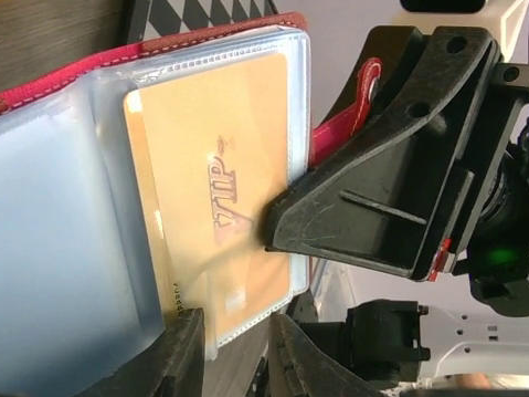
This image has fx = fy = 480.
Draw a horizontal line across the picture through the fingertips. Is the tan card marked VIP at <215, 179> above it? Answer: yes
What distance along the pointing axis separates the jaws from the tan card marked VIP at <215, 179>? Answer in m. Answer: 0.019
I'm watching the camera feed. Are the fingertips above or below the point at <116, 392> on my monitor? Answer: above
